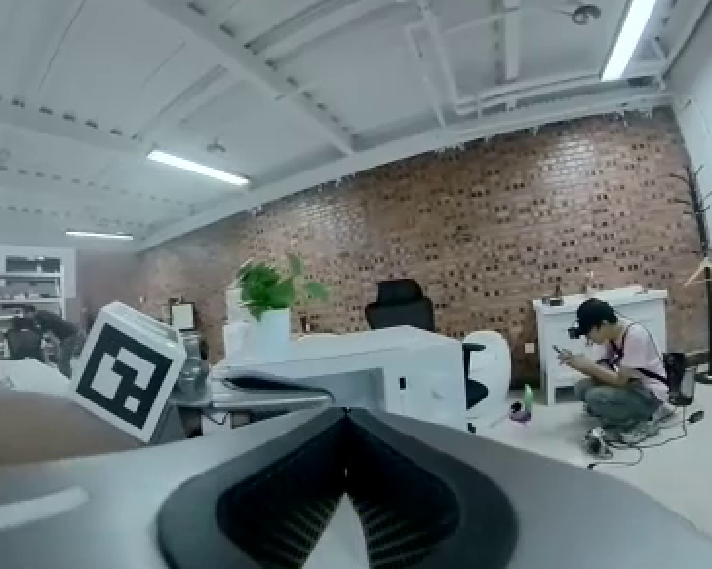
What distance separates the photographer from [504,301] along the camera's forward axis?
2.590m

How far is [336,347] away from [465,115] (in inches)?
118.54

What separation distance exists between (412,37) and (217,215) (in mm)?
3762

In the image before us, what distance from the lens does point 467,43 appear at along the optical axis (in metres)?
1.878

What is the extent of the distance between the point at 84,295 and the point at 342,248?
486.6cm

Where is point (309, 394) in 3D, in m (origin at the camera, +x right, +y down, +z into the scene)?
(-0.038, 0.091, 0.234)

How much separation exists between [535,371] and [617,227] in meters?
1.527

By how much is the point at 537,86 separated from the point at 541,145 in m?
0.566

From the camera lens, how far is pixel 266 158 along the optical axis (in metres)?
3.487

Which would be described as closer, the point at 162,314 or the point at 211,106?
the point at 211,106

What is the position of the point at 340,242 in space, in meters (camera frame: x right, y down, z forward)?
(-0.179, -0.481, 3.345)

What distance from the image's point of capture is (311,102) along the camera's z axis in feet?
8.163

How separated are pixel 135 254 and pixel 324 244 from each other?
160.62 inches

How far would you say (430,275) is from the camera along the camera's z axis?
289.4 centimetres

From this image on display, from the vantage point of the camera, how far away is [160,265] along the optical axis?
196.05 inches

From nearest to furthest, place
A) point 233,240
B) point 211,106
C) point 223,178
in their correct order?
point 211,106 < point 223,178 < point 233,240

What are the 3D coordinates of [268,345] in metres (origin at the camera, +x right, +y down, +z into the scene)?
(-0.189, 0.133, 0.616)

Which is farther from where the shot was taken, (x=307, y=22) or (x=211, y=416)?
(x=307, y=22)

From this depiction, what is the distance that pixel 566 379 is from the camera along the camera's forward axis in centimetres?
207.6

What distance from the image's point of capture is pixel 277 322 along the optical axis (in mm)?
618

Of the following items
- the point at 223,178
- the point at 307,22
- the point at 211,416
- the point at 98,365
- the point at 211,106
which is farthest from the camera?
the point at 223,178

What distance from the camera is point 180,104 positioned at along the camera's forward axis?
213.3 centimetres
